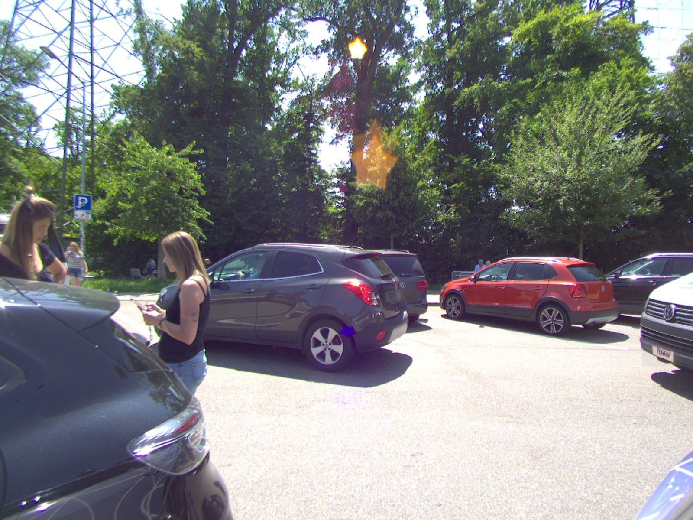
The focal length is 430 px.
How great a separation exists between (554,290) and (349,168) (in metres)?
23.4

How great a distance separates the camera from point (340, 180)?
2842 cm

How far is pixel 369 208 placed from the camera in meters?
17.9

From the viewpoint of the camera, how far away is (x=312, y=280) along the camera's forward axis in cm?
579

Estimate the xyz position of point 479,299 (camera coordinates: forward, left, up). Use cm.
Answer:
(978, -302, -86)

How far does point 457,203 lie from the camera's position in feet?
84.5

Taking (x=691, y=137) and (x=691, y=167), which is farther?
(x=691, y=137)

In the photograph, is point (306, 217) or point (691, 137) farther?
point (306, 217)

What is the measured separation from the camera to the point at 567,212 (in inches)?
713

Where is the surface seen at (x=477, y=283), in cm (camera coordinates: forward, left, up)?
(984, -297, -51)

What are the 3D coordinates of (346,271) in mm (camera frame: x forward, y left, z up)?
(5668, 6, -147)

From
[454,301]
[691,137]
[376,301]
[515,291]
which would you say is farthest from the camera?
[691,137]

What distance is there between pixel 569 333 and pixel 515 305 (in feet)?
3.61

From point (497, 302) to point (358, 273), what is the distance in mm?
4900

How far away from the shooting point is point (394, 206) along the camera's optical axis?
19107 mm

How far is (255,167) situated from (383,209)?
12889 mm

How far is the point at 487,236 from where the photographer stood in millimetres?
27432

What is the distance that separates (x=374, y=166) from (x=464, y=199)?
440 inches

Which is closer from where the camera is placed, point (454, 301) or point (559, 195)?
point (454, 301)

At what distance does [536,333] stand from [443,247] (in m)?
17.4

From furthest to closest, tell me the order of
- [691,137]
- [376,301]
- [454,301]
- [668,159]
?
[668,159] > [691,137] > [454,301] > [376,301]

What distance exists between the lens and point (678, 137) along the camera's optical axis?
21.7m

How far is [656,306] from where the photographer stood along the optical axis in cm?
544
